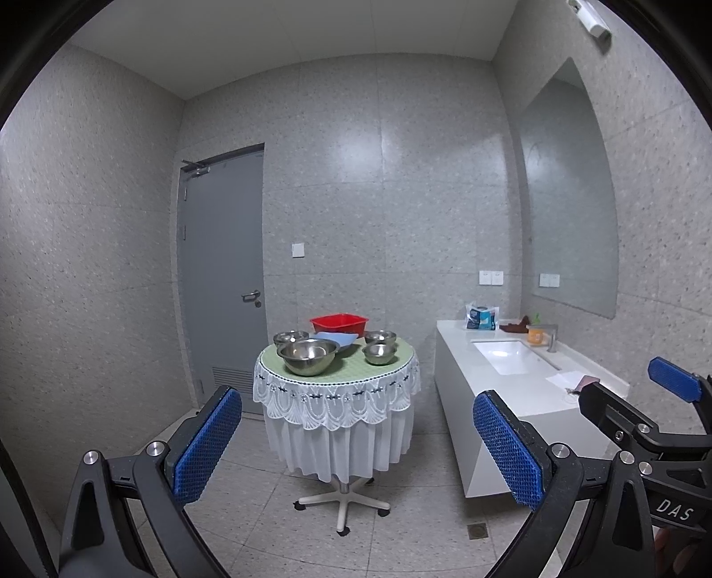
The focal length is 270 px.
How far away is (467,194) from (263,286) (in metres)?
1.583

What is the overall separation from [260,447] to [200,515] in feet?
2.249

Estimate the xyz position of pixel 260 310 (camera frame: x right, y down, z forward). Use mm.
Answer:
(-742, 15, 2066)

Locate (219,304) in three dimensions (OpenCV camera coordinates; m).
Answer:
(-1.174, -0.033, 2.163)

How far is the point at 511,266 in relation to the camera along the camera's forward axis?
1.544 metres

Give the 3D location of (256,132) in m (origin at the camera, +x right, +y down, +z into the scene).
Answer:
(-0.812, -1.436, 1.822)

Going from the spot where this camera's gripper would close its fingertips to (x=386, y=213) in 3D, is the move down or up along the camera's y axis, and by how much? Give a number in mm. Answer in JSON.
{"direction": "up", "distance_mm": 640}

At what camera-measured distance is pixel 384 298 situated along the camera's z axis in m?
1.787

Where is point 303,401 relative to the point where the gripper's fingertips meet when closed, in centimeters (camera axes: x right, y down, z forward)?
(-14.8, 22.9, 60.8)

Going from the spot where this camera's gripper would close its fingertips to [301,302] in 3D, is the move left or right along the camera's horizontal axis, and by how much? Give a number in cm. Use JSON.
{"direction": "left", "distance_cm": 39.2}

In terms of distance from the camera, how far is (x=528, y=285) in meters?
1.418

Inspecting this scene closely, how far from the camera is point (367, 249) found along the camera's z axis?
5.783ft

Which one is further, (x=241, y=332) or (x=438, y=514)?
(x=241, y=332)

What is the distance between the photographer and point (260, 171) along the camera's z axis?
1.886 m

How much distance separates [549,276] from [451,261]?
2.095 feet

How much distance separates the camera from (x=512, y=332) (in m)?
1.437

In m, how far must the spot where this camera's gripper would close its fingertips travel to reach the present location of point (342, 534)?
1.283

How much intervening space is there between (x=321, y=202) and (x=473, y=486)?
179.5cm

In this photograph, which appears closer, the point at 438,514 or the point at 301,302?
the point at 438,514

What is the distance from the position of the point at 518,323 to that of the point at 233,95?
3025mm

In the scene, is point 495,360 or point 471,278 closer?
point 495,360

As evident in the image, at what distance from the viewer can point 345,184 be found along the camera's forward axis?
172.6cm

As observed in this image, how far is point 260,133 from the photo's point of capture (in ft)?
5.965

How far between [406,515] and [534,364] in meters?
0.925

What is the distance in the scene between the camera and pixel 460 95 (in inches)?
55.44
